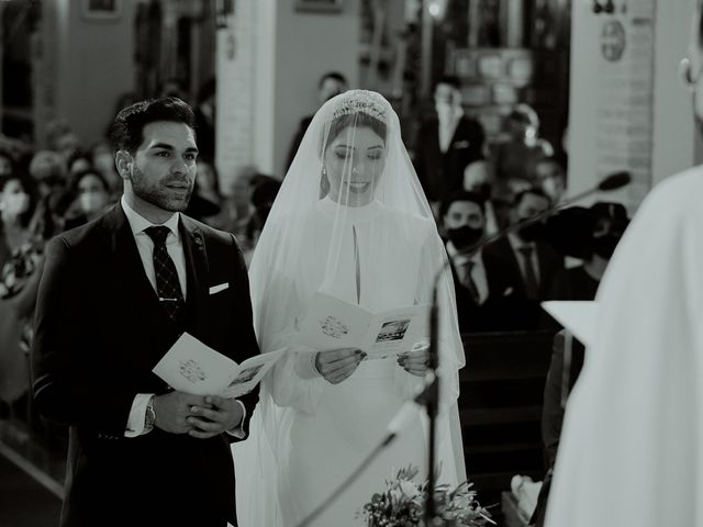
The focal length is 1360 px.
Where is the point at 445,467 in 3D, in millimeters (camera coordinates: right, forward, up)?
(313, 4555, -680)

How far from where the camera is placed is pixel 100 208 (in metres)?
9.66

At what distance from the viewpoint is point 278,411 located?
4.54 m

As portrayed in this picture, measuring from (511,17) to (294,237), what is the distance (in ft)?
56.3

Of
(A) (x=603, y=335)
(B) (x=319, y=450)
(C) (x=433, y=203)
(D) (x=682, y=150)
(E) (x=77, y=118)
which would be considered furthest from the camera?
(E) (x=77, y=118)

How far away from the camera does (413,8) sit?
24.7 meters

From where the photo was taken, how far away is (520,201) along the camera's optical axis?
32.1ft

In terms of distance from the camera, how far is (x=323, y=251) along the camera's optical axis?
4.52 metres

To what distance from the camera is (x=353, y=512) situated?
14.5 ft

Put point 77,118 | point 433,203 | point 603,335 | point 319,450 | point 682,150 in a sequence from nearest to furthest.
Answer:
point 603,335, point 319,450, point 682,150, point 433,203, point 77,118

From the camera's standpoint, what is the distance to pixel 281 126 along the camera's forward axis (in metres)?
13.0

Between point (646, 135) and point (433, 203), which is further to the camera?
point (433, 203)

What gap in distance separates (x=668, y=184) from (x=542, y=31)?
64.4ft

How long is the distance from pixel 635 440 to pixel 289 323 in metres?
2.65

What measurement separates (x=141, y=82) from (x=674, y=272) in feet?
74.8

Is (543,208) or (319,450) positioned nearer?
(319,450)

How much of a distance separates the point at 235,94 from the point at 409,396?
989cm

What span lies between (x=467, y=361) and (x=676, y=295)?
4.35 metres

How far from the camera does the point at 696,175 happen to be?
6.24 ft

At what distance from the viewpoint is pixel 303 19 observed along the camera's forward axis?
42.0ft

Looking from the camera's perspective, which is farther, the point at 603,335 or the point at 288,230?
the point at 288,230

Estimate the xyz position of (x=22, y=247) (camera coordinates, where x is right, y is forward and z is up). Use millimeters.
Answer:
(-2062, 8555, 100)

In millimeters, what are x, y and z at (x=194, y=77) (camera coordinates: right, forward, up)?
(-2831, 24688, 3368)
